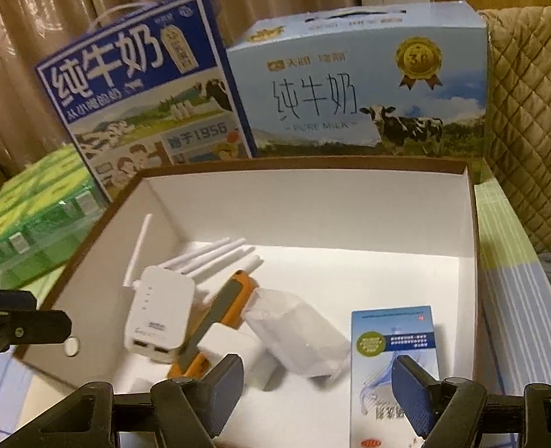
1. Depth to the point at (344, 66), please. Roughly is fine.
The z-distance from the camera to the point at (344, 66) is 14 inches.
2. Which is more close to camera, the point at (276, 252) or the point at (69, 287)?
Out of the point at (276, 252) and the point at (69, 287), closest to the camera is the point at (69, 287).
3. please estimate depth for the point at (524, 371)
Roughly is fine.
The point at (524, 371) sits 9 inches from the camera.
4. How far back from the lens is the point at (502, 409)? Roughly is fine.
From the viewpoint of this photo, the point at (502, 409) is 3 inches away.
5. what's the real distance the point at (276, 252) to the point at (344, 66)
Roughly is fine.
Measured in 3D, the distance from the point at (276, 252) to the point at (344, 66) is 8 inches.
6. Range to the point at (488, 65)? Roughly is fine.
Measured from the camera, the point at (488, 65) is 12 inches away.
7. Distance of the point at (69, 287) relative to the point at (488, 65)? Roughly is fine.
The distance separating the point at (488, 65) and the point at (69, 287) is roughly 17 inches.
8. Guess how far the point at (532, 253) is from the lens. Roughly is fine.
From the viewpoint of this photo, the point at (532, 253) is 12 inches away.
